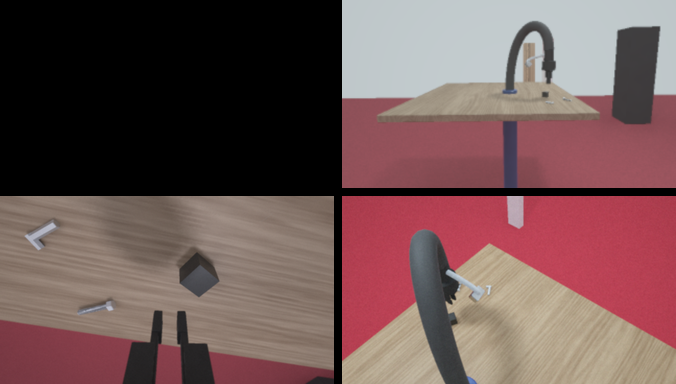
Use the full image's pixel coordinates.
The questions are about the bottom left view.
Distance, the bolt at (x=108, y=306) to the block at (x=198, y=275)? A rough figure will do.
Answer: Approx. 13 centimetres
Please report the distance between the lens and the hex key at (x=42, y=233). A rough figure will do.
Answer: Approx. 16 centimetres
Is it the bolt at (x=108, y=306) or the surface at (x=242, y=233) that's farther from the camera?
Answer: The bolt at (x=108, y=306)
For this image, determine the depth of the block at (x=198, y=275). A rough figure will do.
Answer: Approx. 16 centimetres
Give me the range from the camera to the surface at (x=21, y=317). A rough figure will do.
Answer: Approx. 26 centimetres
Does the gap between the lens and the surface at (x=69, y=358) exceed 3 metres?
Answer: No
